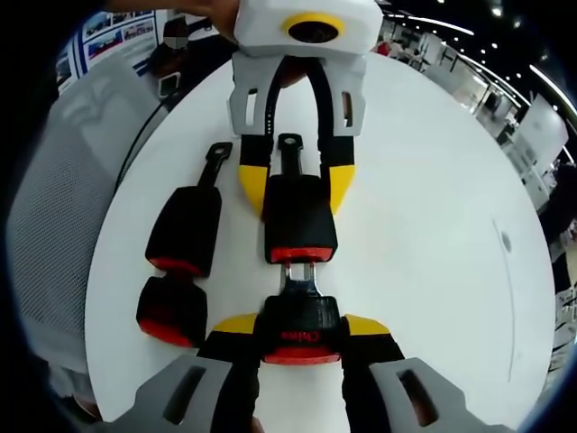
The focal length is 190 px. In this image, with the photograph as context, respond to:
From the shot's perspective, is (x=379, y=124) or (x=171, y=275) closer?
(x=171, y=275)

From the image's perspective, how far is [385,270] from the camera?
15.4 centimetres

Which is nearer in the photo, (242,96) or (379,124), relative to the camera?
(242,96)

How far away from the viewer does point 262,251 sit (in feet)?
0.507

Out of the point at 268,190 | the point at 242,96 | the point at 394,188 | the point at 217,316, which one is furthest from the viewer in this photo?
the point at 394,188

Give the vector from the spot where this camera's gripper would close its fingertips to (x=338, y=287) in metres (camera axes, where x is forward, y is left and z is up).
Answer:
(0.019, -0.031, 0.012)

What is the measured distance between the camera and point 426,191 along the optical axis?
0.205 m

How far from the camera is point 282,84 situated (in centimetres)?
13.0

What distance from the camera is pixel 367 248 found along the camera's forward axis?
162mm

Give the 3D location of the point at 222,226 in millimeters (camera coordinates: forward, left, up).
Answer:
(162, 64, -2)

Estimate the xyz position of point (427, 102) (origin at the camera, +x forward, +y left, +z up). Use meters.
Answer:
(0.416, -0.433, 0.397)

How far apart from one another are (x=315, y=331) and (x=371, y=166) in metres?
0.193

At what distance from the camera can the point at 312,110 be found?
0.269 meters

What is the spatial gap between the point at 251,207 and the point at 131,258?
0.452ft

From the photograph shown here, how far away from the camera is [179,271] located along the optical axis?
12.0 centimetres

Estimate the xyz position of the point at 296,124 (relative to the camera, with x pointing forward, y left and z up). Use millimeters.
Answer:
(243, -2, 139)

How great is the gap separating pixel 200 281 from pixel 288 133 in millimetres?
187

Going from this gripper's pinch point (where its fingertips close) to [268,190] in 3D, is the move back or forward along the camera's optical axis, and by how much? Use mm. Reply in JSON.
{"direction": "forward", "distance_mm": 29}

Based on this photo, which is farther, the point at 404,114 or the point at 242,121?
the point at 404,114

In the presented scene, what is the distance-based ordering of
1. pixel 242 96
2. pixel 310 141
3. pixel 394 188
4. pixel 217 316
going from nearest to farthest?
pixel 242 96, pixel 217 316, pixel 394 188, pixel 310 141

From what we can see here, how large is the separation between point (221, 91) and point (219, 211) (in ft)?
1.022

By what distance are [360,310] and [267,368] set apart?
85mm

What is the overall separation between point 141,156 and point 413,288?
0.377 meters

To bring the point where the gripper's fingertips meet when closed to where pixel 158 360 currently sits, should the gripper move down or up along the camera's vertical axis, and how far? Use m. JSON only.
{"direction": "down", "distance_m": 0.053}

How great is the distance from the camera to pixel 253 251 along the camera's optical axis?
6.07 inches

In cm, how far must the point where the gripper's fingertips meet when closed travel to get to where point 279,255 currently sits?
4.3

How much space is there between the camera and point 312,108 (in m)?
0.273
